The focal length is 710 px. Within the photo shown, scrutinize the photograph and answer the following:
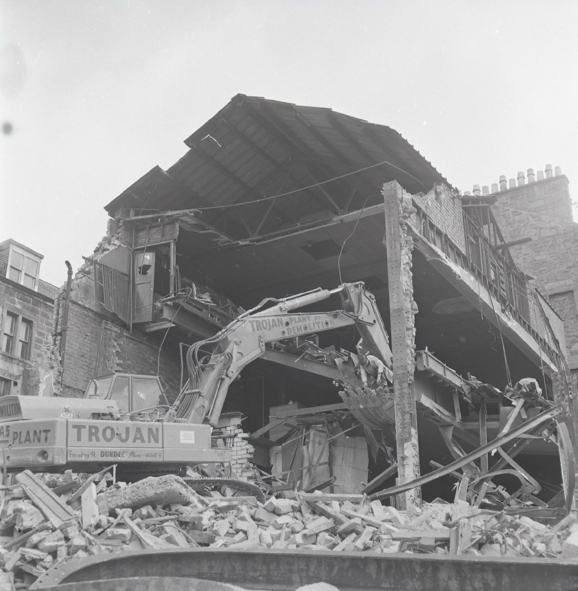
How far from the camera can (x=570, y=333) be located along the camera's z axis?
34.2 meters

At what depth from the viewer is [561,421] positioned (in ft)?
37.5

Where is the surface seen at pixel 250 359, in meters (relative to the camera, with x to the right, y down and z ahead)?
(-0.80, 1.34, 14.70)

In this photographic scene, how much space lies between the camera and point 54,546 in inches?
292

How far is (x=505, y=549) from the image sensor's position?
8445 millimetres

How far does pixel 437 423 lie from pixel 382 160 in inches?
312

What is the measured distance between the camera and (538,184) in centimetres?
3738

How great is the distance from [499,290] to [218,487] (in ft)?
48.5

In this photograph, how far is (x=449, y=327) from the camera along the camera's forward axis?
25.1 m

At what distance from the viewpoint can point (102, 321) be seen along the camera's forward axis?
66.6 ft

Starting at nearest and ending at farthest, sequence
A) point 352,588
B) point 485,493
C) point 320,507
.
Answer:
1. point 352,588
2. point 320,507
3. point 485,493

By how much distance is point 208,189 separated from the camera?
22.1 meters

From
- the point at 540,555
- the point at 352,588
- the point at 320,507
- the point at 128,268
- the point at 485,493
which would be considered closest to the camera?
the point at 352,588

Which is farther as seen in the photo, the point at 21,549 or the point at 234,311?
the point at 234,311

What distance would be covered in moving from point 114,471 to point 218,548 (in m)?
4.52

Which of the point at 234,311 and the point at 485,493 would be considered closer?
the point at 485,493

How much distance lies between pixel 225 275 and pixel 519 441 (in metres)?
11.7

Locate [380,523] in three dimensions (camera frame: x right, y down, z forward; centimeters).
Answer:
(119, 295, 915)

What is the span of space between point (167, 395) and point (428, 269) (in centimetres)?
887

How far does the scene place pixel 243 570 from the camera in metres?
6.43

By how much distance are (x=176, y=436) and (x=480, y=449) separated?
4.91 m

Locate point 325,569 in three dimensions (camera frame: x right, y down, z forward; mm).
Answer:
(328, 2450, 6312)
